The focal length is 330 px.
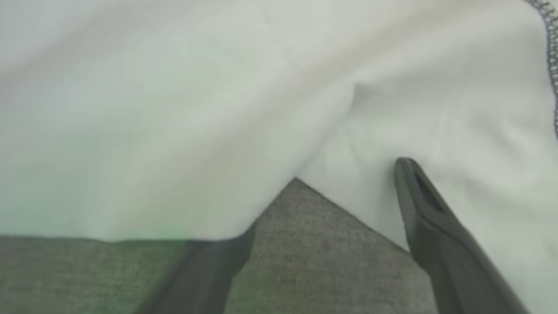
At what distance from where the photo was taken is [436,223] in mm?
76

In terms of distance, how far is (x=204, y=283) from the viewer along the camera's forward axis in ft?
0.235

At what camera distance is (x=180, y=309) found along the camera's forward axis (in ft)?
0.215

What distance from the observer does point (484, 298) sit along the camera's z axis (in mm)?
59

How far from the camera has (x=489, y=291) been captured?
6.0 centimetres
